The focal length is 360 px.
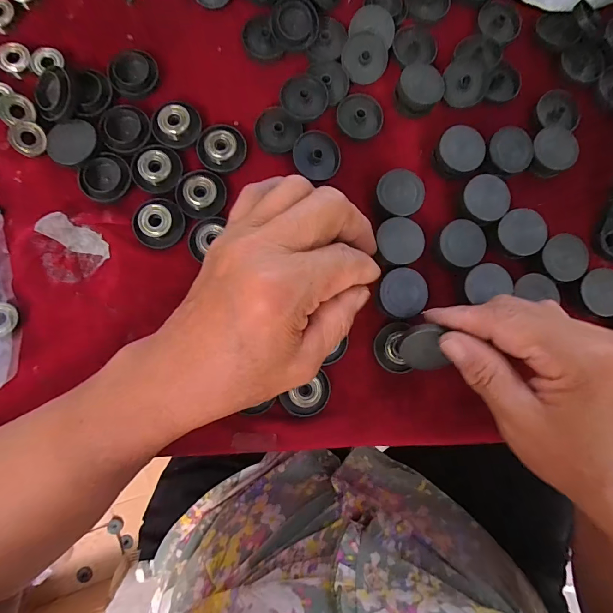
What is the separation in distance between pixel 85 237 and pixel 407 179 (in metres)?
0.221

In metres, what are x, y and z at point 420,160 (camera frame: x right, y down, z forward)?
(0.084, -0.107, 0.266)

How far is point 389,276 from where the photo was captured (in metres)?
0.242

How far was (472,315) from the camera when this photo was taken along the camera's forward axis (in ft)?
0.643

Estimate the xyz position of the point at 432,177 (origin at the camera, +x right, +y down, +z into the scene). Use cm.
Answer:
(9.3, -9.5, 26.7)

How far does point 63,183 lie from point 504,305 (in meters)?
0.286

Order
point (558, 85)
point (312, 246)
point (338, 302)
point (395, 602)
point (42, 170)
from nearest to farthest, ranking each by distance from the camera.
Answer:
point (312, 246)
point (338, 302)
point (395, 602)
point (42, 170)
point (558, 85)

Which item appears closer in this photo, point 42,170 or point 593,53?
point 42,170

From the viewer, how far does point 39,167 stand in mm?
243

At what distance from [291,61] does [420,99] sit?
0.322ft

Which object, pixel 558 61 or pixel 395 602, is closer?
pixel 395 602

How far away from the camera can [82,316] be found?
235 millimetres

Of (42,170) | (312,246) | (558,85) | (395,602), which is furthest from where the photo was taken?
(558,85)

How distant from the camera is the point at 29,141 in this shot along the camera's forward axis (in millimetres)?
239

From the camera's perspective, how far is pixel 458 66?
0.876ft

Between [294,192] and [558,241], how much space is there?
19.7 centimetres

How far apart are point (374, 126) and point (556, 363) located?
19.6 centimetres

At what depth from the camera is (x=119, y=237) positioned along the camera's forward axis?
244 millimetres

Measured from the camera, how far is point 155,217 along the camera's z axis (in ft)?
0.779

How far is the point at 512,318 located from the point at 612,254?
14.8 cm

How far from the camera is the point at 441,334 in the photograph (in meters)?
0.205

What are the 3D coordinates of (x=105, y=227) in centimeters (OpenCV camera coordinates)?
(-13.5, -5.3, 24.4)
